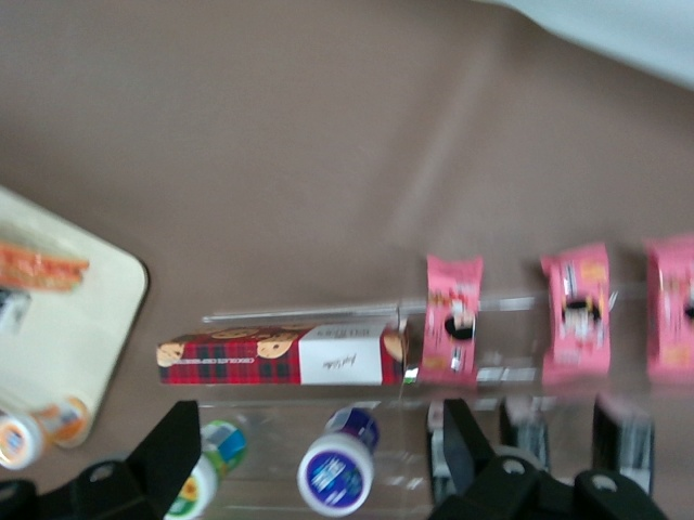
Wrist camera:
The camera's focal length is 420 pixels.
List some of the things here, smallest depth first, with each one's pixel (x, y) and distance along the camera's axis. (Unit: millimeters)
white bottle: [335, 476], 310 mm
red plaid cookie box: [356, 353], 367 mm
pink snack packet: [670, 265], 368 mm
pink snack packet: [578, 278], 379 mm
white bottle: [223, 444], 380 mm
pink snack packet: [448, 356], 399 mm
white bottle: [24, 438], 461 mm
white tray: [64, 345], 548 mm

